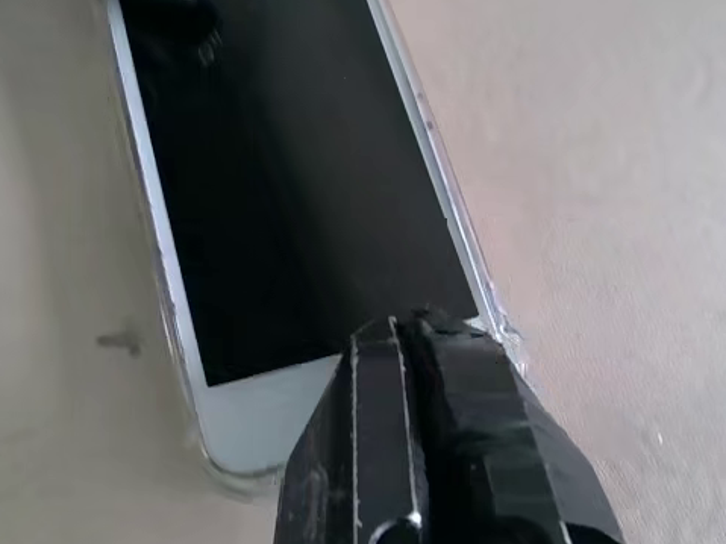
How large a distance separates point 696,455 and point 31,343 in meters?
0.122

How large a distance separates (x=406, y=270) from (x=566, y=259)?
37mm

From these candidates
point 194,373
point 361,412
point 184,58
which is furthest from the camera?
point 184,58

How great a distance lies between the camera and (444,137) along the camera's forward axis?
12.8cm

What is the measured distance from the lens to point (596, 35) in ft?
0.469

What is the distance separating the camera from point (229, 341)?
0.096 meters

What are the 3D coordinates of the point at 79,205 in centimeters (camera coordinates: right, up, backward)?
(-5.3, 1.2, -10.9)

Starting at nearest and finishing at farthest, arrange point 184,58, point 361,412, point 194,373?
1. point 361,412
2. point 194,373
3. point 184,58

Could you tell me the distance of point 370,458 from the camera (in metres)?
0.059

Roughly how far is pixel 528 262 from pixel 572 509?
70 mm

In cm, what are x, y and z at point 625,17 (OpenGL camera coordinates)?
(6.3, 6.1, -14.6)

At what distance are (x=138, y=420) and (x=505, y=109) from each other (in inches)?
3.85

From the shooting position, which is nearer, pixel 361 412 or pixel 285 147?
pixel 361 412

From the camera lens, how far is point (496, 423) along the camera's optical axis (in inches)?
2.50

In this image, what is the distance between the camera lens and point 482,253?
0.396 feet

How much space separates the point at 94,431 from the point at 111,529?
0.053 feet

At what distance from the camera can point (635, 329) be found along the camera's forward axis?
0.390ft

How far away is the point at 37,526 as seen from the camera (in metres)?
0.091

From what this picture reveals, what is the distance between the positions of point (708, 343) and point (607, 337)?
21mm

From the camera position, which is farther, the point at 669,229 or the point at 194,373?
the point at 669,229

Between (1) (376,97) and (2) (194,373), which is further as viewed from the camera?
(1) (376,97)

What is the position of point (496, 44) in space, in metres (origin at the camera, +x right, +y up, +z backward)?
(0.030, 0.052, -0.138)

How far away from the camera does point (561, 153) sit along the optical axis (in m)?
0.131
